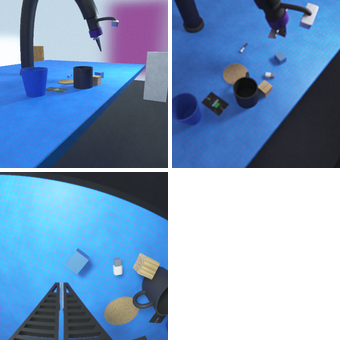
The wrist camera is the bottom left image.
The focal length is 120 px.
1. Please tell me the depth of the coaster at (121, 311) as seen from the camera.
28.4 centimetres, roughly.
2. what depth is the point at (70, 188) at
Its depth is about 22.8 centimetres.
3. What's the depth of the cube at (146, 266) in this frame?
I'd say 22.0 centimetres.
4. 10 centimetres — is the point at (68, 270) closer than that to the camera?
No.
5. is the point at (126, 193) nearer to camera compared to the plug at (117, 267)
No.
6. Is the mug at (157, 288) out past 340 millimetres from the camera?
No.
